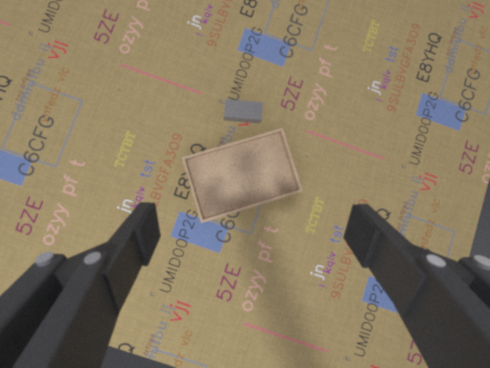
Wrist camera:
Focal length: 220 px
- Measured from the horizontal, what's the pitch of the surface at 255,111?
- Roughly 0°
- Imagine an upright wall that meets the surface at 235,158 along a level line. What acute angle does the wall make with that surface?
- Roughly 90°
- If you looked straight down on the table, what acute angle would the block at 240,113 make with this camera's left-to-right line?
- Roughly 4°
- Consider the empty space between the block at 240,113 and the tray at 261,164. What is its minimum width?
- Roughly 2cm
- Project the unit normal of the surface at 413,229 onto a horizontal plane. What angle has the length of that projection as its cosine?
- Roughly 90°
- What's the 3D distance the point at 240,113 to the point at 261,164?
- Roughly 10cm
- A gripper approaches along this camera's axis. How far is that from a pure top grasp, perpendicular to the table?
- Roughly 6°
